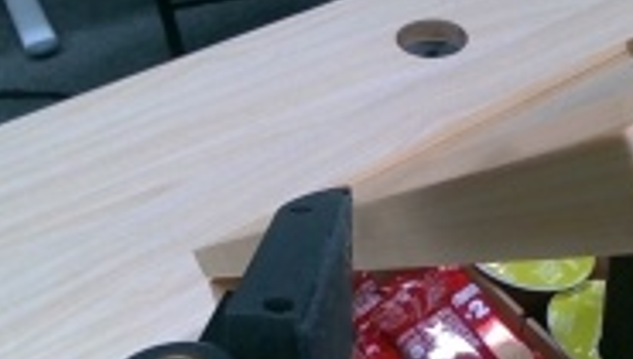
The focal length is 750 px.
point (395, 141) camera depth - 17.2 inches.
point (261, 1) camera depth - 74.4 inches.
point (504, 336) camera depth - 9.5 inches.
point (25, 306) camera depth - 14.7 inches.
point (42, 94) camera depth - 65.9 inches.
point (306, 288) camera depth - 3.2 inches.
